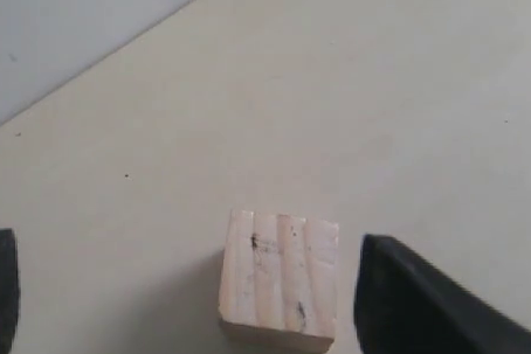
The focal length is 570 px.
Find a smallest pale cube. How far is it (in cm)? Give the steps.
Pixel: (276, 302)
Opposite edges: (222, 275), (335, 288)
Span in the image = sqrt((335 - 222)^2 + (288 - 275)^2) = 114 px
Actual span: about 4.7 cm
Depth = focal length * actual span / span in the image = 570 * 4.7 / 114 = 23.5 cm
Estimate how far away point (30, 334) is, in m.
0.295
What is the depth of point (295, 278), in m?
0.245
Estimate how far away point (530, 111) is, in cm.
32.0
